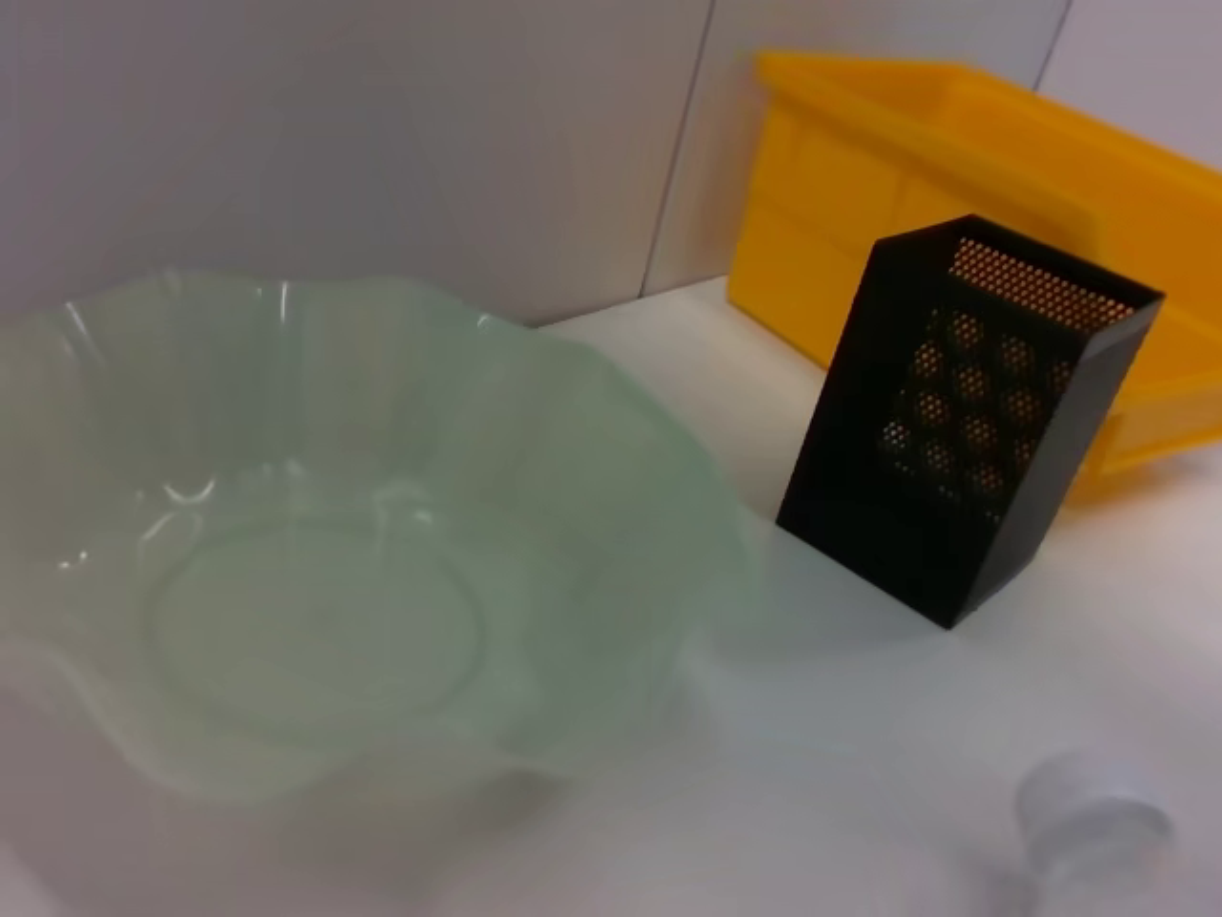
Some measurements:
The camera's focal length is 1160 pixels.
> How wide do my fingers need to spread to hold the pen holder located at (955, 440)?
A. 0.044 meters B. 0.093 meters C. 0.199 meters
B. 0.093 meters
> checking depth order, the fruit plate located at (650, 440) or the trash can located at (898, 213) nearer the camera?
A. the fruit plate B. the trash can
A. the fruit plate
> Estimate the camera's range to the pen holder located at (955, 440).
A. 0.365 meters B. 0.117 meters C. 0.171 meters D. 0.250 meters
A. 0.365 meters
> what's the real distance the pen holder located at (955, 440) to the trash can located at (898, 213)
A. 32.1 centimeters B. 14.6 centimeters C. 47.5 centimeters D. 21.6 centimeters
B. 14.6 centimeters
